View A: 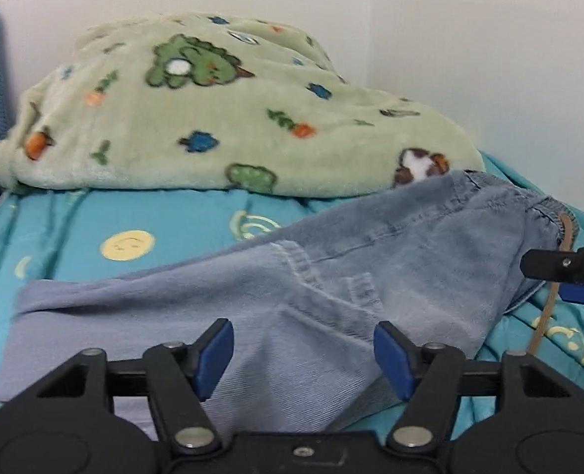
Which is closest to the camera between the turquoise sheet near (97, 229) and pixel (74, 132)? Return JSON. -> {"answer": "turquoise sheet near (97, 229)"}
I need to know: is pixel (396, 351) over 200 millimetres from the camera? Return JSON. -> {"answer": false}
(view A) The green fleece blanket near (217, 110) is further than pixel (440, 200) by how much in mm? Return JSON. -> {"answer_mm": 105}
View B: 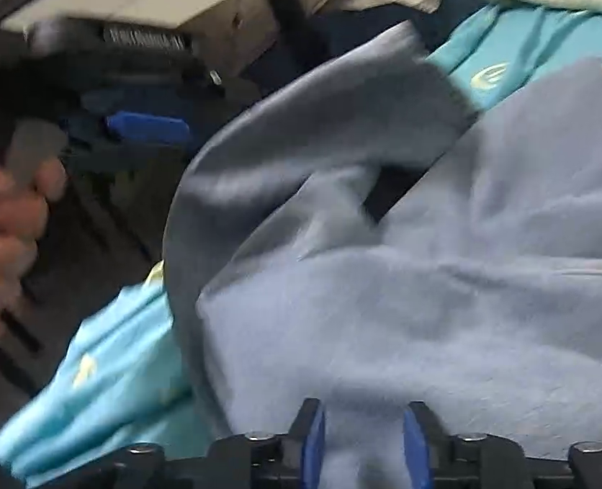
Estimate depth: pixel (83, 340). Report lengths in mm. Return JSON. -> {"answer_mm": 428}
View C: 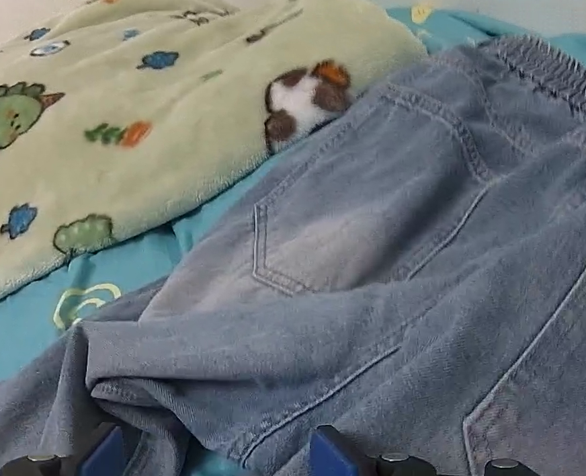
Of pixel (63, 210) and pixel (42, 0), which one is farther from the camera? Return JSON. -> {"answer": "pixel (42, 0)"}
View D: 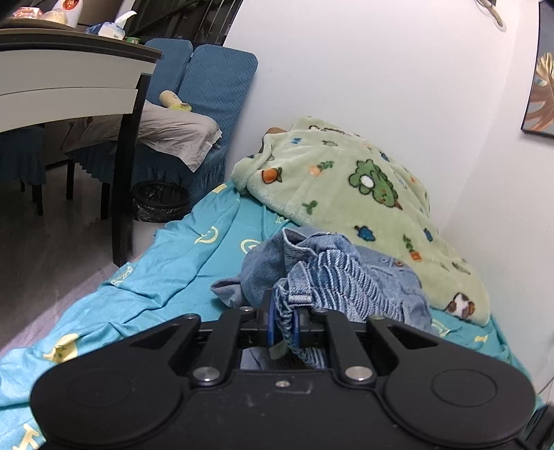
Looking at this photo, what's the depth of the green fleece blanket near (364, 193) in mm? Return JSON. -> {"answer_mm": 689}
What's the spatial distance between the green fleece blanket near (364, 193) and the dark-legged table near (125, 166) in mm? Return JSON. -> {"answer_mm": 694}
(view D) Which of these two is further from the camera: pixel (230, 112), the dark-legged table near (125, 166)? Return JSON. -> {"answer": "pixel (230, 112)"}
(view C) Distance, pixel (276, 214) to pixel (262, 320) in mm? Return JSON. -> {"answer_mm": 122}
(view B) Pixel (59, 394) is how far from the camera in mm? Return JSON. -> {"answer_mm": 367}
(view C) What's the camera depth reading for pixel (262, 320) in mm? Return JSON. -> {"answer_mm": 228}
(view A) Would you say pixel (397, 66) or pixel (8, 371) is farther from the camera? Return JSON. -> {"answer": "pixel (397, 66)"}
